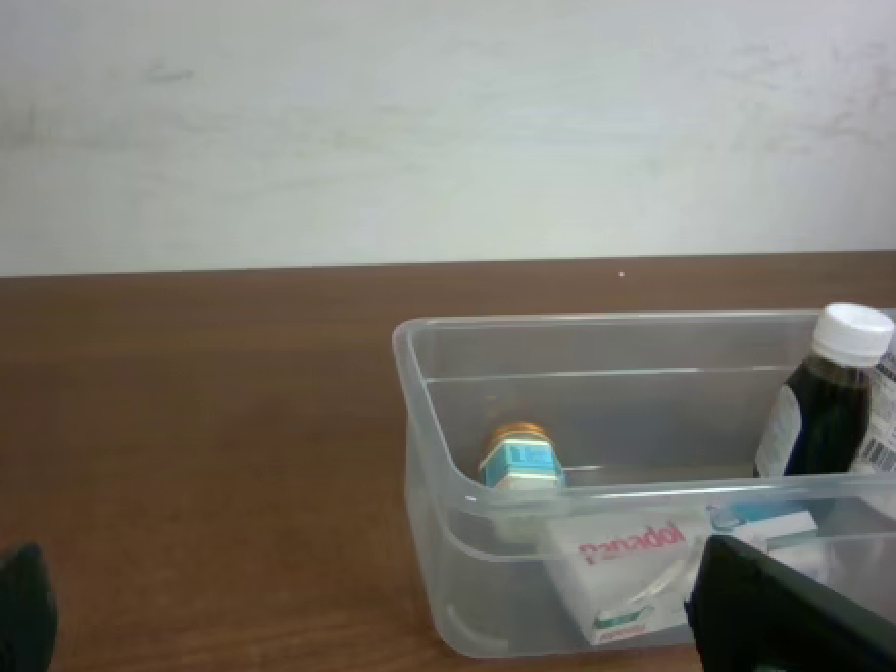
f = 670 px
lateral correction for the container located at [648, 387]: right
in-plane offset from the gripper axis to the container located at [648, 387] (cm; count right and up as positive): (14.3, -10.4)
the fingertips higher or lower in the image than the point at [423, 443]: lower
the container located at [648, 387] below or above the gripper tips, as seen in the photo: above
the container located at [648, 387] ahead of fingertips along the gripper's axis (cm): 23.4
